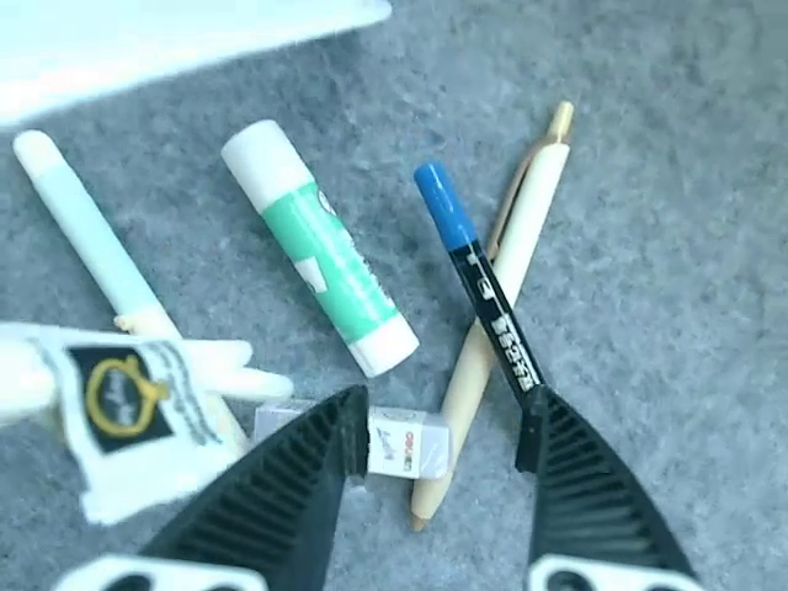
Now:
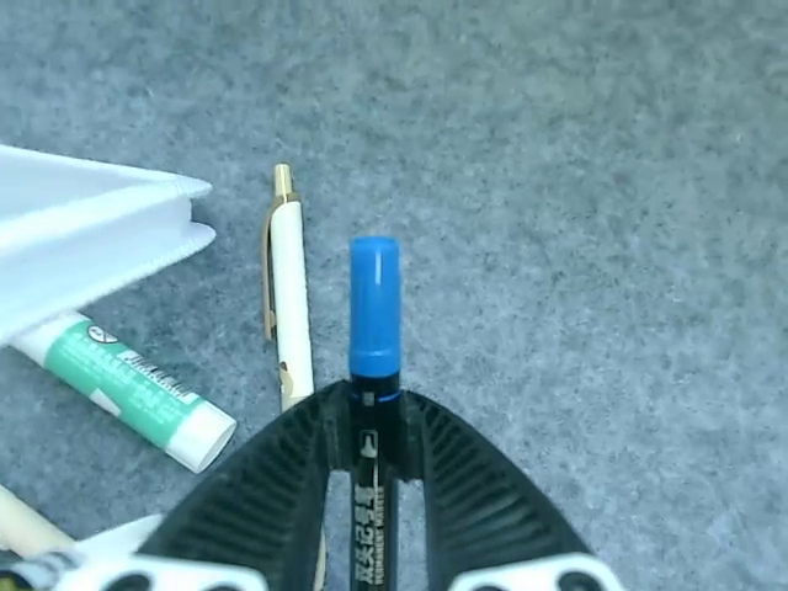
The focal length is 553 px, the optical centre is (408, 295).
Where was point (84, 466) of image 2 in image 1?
[247, 320]
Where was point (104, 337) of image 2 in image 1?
[328, 207]
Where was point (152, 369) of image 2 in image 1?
[363, 260]
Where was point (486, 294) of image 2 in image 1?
[696, 322]
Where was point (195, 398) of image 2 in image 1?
[393, 306]
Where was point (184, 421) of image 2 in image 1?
[380, 325]
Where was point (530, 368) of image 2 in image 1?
[702, 407]
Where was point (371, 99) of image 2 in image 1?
[674, 78]
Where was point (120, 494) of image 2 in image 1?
[271, 362]
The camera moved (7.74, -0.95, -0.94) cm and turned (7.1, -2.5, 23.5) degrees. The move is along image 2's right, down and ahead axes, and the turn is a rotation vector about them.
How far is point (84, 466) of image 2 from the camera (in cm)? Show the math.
In image 1: (247, 320)
Lens distortion: small
Corrected for the turn = (247, 320) rotated by (-7.1, 2.5, -23.5) degrees = (307, 445)
Parallax in x = 307 - 84 = 223 px
Pixels from centre = 307 - 408 = -101 px
Depth = (focal length · move right - pixels from centre · move ahead) / parallax = (553 · 7.74 - (-101) · (-0.94)) / 223 = (4280.22 - 94.94) / 223 = 4185.28 / 223 = 18.8 cm
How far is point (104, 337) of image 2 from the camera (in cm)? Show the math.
In image 1: (328, 207)
Lens distortion: small
Corrected for the turn = (328, 207) rotated by (-7.1, 2.5, -23.5) degrees = (338, 308)
Parallax in x = 338 - 104 = 234 px
Pixels from centre = 338 - 408 = -70 px
Depth = (focal length · move right - pixels from centre · move ahead) / parallax = (553 · 7.74 - (-70) · (-0.94)) / 234 = (4280.22 - 65.8) / 234 = 4214.42 / 234 = 18.0 cm
